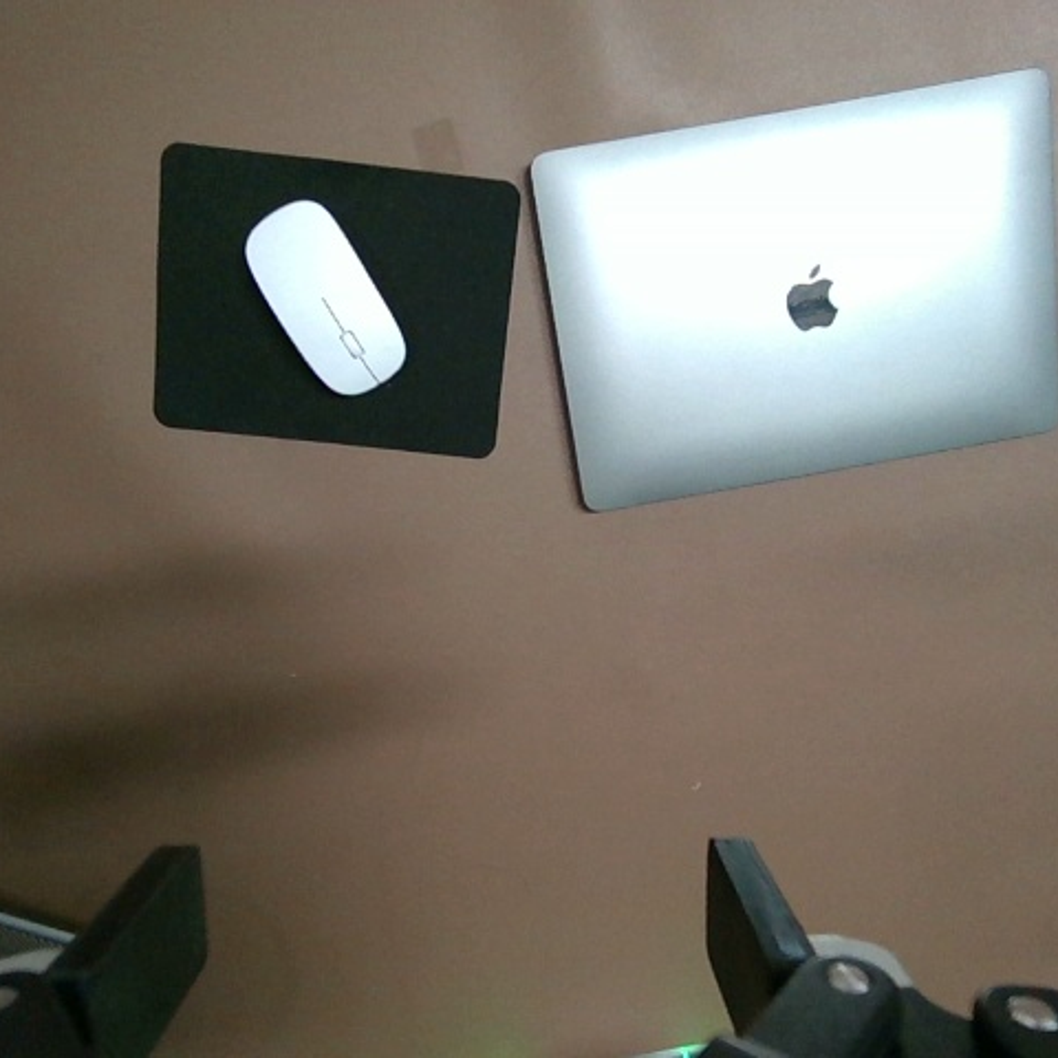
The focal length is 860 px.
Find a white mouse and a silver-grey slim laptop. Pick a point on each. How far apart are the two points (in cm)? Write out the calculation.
White mouse: pixel (314, 281), depth ≈ 47.8 cm
Silver-grey slim laptop: pixel (803, 292), depth ≈ 50.3 cm
Gap in the image plane ≈ 28.3 cm
Depth gap = 50.3 - 47.8 = 2.5 cm
Total distance = √(gap in the image plane² + depth gap²) = √(28.3² + 2.5²) = 28.4 cm
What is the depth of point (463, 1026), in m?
0.609
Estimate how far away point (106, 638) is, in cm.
54.1
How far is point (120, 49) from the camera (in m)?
0.470
